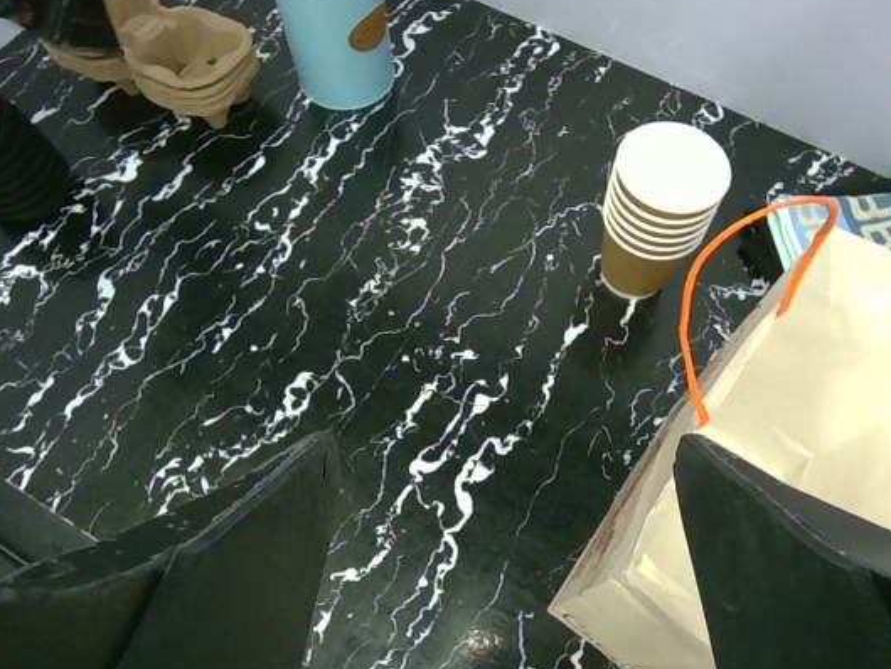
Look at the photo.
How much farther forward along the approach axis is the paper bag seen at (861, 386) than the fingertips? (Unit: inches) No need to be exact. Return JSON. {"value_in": 7}
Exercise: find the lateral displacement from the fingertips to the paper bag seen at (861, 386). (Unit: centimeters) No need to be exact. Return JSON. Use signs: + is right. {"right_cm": 22}
